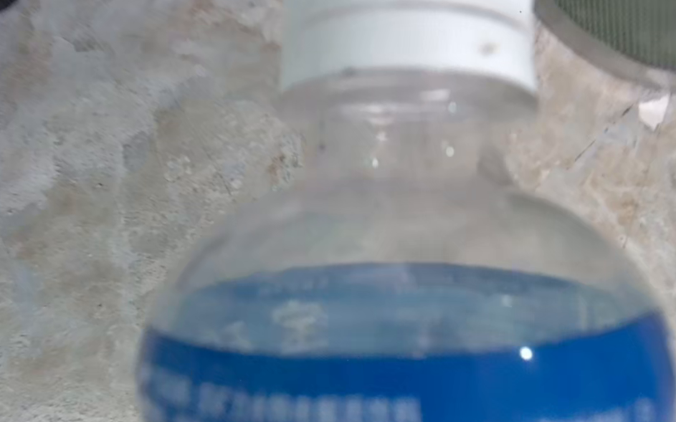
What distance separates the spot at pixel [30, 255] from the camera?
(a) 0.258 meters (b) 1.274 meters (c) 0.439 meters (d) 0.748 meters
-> (a)
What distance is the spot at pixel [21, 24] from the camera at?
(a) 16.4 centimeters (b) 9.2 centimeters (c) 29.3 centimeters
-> (c)
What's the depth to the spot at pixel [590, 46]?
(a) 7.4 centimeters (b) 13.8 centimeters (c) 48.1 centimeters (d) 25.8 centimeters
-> (d)
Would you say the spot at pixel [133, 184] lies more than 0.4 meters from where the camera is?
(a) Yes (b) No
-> (b)
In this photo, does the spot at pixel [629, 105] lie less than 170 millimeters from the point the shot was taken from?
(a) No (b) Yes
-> (a)
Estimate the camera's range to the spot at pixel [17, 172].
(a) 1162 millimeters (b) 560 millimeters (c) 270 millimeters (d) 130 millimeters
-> (c)
